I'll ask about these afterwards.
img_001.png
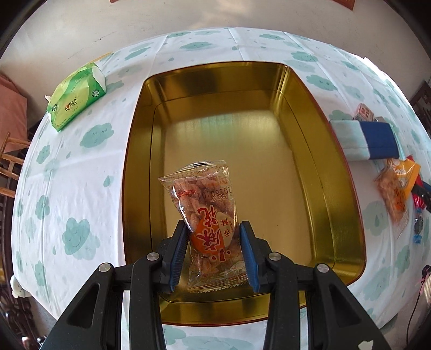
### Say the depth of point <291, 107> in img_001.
18.1 cm

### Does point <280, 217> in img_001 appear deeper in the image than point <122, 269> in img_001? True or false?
true

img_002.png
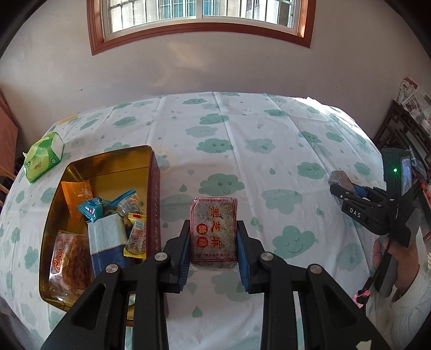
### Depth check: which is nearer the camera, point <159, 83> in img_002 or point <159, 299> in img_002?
point <159, 299> in img_002

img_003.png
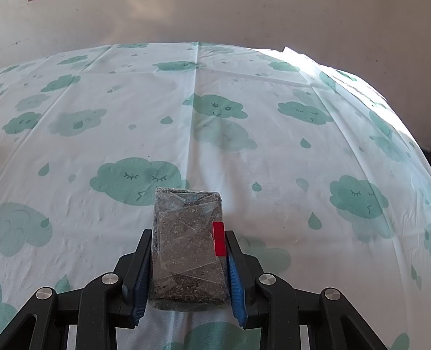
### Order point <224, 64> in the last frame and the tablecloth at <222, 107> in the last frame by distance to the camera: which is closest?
the tablecloth at <222, 107> in the last frame

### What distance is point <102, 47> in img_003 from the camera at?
37.0 cm

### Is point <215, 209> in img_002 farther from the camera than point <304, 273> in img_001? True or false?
true

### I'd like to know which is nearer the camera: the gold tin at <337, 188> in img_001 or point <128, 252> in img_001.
point <128, 252> in img_001

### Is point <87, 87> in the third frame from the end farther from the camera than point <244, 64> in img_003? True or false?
false

